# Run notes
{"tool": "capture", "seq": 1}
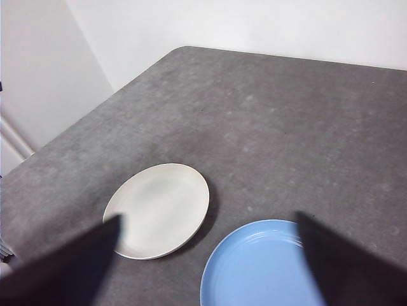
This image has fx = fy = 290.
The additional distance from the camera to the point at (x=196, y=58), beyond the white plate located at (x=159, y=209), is 411 mm.
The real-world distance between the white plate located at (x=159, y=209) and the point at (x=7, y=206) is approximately 386 mm.
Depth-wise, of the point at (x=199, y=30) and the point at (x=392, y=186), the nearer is the point at (x=392, y=186).
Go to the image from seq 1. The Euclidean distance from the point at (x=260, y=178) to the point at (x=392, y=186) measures 209 mm.
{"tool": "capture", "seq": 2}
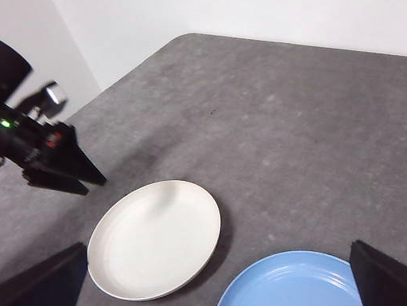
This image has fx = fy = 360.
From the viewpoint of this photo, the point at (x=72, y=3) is 1265 mm away.
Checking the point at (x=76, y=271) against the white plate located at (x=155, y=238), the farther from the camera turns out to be the white plate located at (x=155, y=238).
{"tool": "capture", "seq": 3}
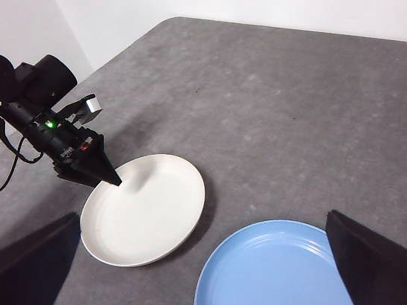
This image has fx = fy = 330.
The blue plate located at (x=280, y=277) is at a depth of 414 mm.
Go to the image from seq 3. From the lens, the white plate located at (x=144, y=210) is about 527 mm away.
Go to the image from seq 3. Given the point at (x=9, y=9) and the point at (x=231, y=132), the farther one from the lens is the point at (x=9, y=9).
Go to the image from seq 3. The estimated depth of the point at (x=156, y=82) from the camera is 785 mm.
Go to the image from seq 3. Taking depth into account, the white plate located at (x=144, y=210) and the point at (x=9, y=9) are 1056 mm apart.
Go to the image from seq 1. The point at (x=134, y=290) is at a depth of 439 mm.
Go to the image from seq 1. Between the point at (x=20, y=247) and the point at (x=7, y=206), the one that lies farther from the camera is the point at (x=7, y=206).
